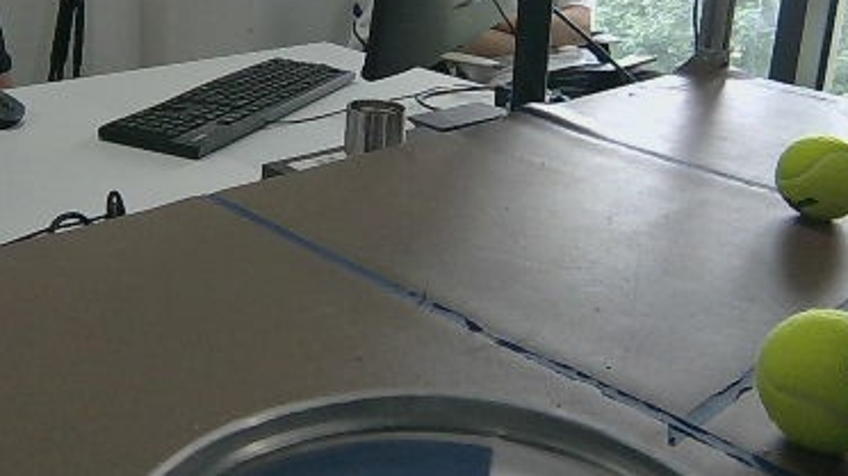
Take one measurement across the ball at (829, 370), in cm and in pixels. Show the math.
Physical span ≈ 6.6 cm
Endpoints: (829, 310), (829, 452)
Span in pixels = 452 - 310 = 142 px
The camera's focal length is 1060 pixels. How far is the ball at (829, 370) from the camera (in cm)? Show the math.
Distance from the camera = focal length × physical span / span in pixels = 1060 × 6.6 / 142 = 49.3 cm
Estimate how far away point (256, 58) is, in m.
1.634
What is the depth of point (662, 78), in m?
1.302
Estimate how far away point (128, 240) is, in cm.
73.1
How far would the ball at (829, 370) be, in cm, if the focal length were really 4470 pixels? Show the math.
Distance from the camera = focal length × physical span / span in pixels = 4470 × 6.6 / 142 = 207.8 cm
